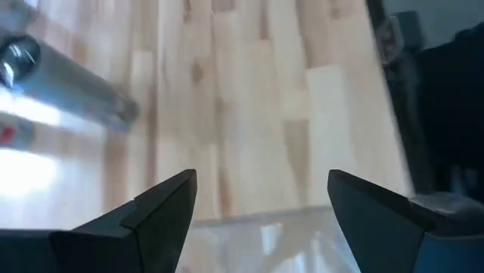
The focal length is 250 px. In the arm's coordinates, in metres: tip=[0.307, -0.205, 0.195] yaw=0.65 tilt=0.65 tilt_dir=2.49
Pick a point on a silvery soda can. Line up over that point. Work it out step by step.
Silvery soda can: at (41, 75)
Spot straight below the gripper: (285, 197)
Gap right in the image ≈ -0.215 m
Gap up in the image ≈ 0.108 m
Image right, in the arm's axes = (cos(yaw), sin(yaw)) = (cos(0.65), sin(0.65)) = (0.796, 0.605)
Image up, in the arm's axes = (-sin(yaw), cos(yaw)) = (-0.605, 0.796)
Move = gap right × image right + gap up × image up = -0.215 × (0.796, 0.605) + 0.108 × (-0.605, 0.796) = (-0.236, -0.044) m
Target = tip + move = (0.307, -0.205) + (-0.236, -0.044) = (0.071, -0.249) m
Length of the move = √((-0.236)² + (-0.044)²) = 0.240 m
Lined up before moving (within 0.02 m)? 0.240 ≥ 0.02, so no
